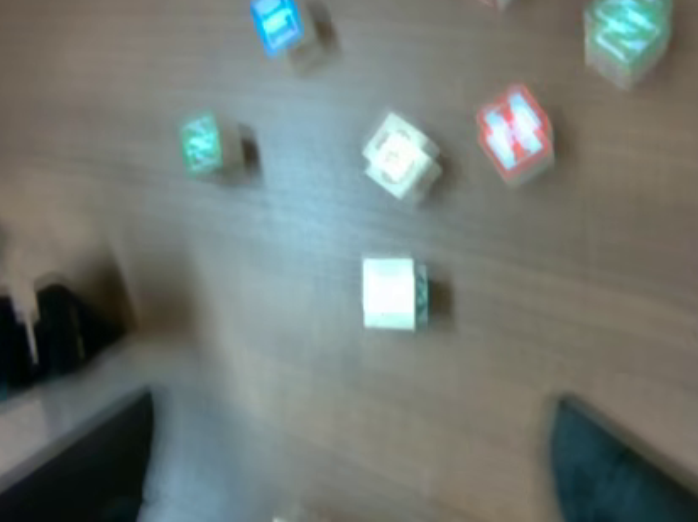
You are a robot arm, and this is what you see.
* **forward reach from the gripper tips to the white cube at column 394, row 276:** 19.3 centimeters.
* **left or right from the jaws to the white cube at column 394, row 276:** Right.
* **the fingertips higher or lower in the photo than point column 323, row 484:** Higher.
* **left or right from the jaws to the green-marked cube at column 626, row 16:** Right.
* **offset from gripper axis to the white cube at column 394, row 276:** Right 2.2 centimeters and down 8.6 centimeters.
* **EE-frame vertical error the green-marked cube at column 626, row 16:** Up 4.9 centimeters.
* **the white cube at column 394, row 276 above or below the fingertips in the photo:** Above.
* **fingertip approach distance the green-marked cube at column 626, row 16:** 22.3 centimeters.
